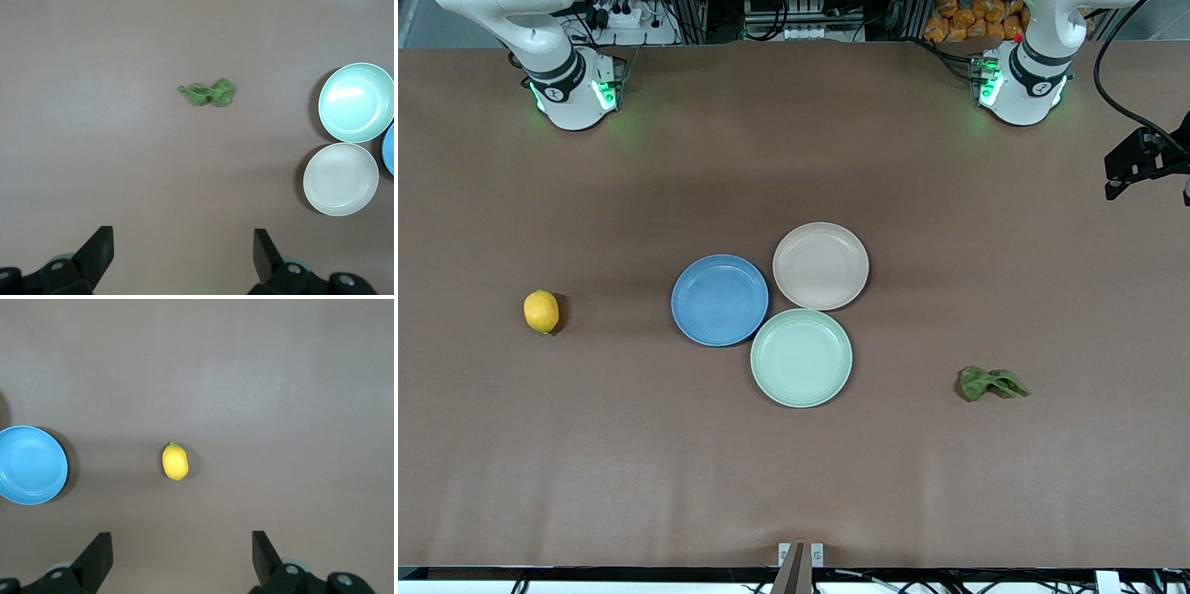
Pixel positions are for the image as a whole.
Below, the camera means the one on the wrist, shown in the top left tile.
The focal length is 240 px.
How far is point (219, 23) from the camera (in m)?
0.587
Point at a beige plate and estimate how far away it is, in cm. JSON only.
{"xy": [340, 179], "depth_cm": 63.6}
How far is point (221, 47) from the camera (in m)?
0.595
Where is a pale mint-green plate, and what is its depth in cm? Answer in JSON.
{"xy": [356, 102], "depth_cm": 60.7}
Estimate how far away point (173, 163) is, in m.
0.634
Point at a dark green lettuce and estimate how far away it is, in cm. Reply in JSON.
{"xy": [209, 94], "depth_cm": 58.0}
